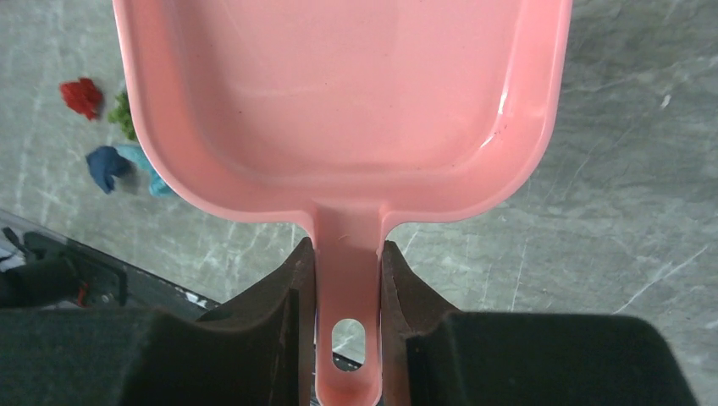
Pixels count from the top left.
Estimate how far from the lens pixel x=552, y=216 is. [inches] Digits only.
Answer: 10.7
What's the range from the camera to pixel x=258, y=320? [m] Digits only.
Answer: 0.067
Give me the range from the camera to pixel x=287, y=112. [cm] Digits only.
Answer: 14.6
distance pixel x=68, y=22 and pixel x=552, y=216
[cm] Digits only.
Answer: 55.1
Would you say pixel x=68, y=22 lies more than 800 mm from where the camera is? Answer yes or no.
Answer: No.
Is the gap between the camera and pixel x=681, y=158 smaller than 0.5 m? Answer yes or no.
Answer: Yes.
